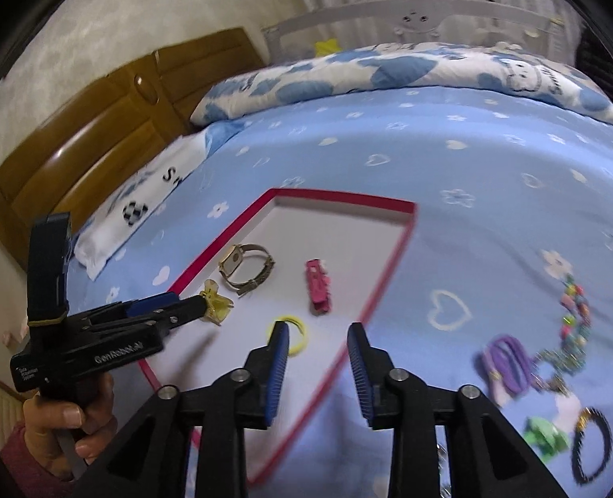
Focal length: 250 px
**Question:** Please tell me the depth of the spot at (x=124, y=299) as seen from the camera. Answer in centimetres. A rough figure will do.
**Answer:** 32

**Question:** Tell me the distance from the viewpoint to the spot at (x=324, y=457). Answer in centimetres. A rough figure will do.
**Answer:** 12

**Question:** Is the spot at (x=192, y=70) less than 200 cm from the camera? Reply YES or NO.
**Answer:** YES.

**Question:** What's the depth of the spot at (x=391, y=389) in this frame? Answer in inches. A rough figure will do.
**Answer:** 3

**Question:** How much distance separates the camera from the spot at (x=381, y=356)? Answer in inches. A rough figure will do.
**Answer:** 4

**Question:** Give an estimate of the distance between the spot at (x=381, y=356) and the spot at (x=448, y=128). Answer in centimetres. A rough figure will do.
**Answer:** 47

